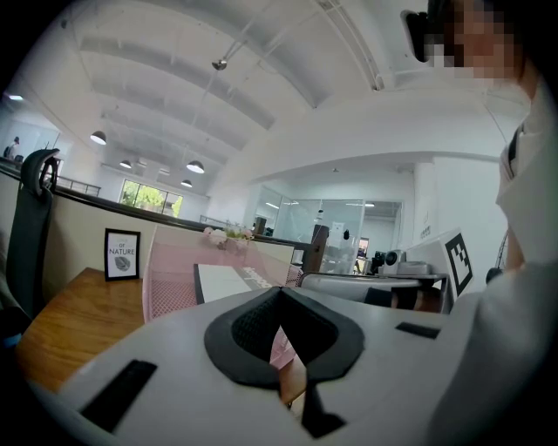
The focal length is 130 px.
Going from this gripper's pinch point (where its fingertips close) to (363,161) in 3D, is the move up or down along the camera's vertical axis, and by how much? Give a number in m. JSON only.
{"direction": "up", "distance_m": 0.848}

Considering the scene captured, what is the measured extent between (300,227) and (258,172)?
218.3 cm

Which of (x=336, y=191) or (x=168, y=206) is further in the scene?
(x=168, y=206)

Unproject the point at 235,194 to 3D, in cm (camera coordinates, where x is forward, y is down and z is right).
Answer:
(376.0, -84.4, -131.0)

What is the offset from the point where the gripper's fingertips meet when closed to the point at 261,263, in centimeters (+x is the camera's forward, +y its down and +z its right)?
(19.7, 4.5, -5.3)

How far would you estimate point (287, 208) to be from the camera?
179.62 inches

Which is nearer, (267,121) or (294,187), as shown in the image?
(267,121)

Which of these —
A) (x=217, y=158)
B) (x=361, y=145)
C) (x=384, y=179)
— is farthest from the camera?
(x=217, y=158)

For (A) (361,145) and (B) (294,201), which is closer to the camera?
(A) (361,145)

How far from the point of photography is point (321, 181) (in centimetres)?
374.5

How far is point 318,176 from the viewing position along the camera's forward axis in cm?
349.8

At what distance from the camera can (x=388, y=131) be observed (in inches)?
42.97

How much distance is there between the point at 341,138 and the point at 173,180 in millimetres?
6224

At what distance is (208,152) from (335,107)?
4.187 m

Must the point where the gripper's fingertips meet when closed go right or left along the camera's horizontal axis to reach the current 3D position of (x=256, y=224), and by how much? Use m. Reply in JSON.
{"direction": "left", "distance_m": 0.463}

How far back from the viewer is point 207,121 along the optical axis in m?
2.754

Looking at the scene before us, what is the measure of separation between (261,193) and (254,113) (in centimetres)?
220.8

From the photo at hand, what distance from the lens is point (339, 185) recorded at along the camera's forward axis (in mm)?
3413

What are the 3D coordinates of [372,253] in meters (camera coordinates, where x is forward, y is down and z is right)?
(3.562, 0.970, 2.897)

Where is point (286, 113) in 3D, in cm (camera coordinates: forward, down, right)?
(247.5, -248.2, 14.8)

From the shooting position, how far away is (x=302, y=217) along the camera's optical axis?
4214 mm

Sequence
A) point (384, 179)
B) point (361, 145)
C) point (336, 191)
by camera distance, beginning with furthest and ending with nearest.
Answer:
point (336, 191) → point (384, 179) → point (361, 145)

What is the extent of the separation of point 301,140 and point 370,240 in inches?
140.59

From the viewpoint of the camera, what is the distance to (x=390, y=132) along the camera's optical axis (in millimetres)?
1075

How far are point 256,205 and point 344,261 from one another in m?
2.793

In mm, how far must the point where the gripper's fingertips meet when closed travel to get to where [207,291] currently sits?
122

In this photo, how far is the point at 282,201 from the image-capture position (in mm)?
4425
